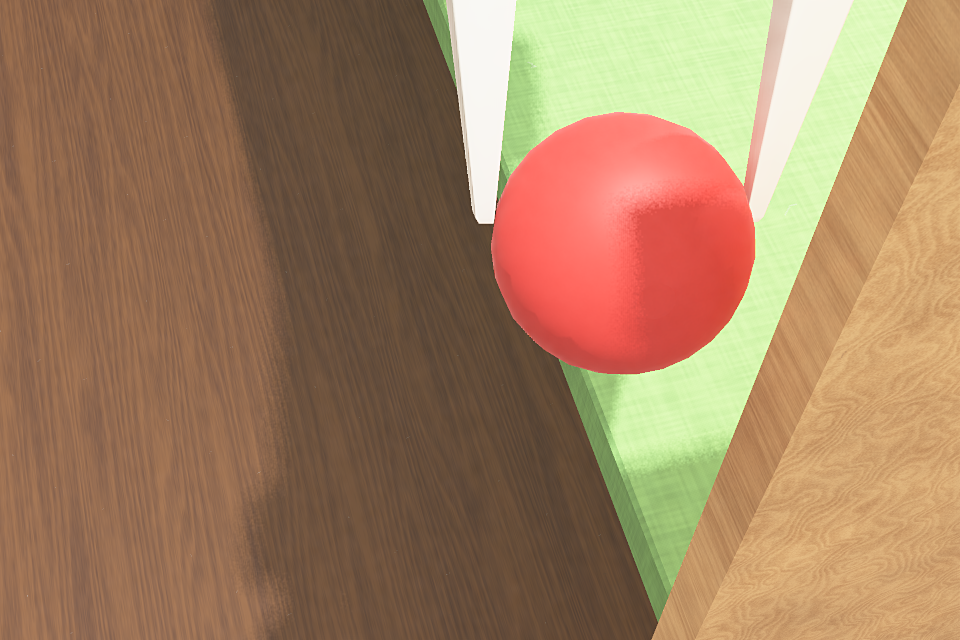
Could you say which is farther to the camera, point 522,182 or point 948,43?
point 522,182

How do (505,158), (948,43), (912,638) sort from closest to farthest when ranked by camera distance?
(948,43)
(912,638)
(505,158)

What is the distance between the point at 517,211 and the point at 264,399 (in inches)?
49.78

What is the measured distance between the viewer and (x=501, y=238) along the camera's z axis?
1.111 feet

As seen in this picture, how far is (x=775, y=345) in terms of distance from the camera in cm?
31.5

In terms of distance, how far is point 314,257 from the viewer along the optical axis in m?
1.68

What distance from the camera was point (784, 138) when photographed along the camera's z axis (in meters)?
0.34

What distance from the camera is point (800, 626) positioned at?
1.489ft

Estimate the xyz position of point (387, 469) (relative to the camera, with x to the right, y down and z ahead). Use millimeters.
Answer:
(-108, 174, 1515)

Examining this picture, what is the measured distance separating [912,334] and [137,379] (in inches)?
54.39

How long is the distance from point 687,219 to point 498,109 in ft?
0.18

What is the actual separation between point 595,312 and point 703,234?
1.29 inches

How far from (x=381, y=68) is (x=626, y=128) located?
5.207ft

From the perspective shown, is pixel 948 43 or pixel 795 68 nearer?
pixel 948 43

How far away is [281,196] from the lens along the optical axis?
173.8 cm

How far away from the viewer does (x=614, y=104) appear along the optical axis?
0.62m

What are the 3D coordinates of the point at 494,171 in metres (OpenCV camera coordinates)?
(0.004, -0.038, 0.336)

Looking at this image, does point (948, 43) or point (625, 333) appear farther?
point (625, 333)

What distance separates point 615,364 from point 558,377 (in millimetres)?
1258

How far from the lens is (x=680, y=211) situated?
0.32 metres

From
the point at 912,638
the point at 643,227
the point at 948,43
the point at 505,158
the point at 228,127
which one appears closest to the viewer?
the point at 948,43

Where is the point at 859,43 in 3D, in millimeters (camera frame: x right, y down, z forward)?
(190, -139, 654)

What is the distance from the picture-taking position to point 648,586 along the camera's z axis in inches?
20.14
